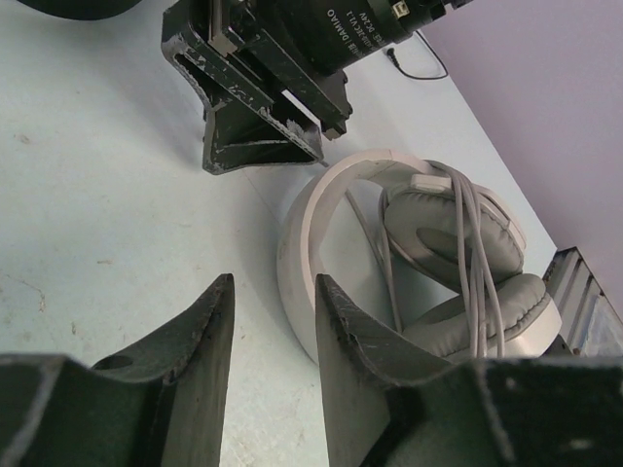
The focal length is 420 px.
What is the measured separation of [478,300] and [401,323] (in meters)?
0.081

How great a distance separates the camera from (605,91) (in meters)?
0.559

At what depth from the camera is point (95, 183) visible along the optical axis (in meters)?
0.226

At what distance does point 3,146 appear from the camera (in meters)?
0.202

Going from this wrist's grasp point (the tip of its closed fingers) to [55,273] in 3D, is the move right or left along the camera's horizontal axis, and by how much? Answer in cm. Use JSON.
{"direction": "left", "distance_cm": 11.3}

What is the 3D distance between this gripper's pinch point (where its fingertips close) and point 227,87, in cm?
8.3

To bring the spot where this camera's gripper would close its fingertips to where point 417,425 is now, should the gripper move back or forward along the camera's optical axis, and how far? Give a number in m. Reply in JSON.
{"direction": "back", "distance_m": 0.096}

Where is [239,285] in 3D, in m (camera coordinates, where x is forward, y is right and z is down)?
(0.260, -0.045, 0.033)

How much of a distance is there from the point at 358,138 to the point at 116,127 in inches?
9.00

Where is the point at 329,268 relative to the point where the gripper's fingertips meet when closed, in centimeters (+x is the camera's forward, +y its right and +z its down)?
(16.7, 2.6, 0.8)

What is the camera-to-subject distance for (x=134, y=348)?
0.082 m

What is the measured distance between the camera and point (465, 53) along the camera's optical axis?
0.634 meters

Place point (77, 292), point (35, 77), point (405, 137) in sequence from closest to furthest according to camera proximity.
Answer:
point (77, 292) < point (35, 77) < point (405, 137)

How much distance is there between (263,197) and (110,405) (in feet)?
0.855

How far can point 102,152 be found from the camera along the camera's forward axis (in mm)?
236

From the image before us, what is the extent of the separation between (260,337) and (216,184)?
0.105 metres

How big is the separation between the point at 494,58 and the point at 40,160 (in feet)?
1.999

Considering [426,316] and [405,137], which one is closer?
[426,316]

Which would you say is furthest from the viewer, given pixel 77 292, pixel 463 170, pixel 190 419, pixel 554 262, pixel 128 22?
pixel 554 262

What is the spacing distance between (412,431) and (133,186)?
226 millimetres

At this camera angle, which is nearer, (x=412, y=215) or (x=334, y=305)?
(x=334, y=305)

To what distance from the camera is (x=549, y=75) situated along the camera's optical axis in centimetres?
58.6

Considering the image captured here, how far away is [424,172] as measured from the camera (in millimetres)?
314

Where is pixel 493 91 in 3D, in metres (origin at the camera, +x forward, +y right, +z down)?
(0.633, 0.266, -0.208)

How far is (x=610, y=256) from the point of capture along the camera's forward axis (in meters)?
0.628

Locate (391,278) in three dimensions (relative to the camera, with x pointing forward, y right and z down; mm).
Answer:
(341, 64, 36)
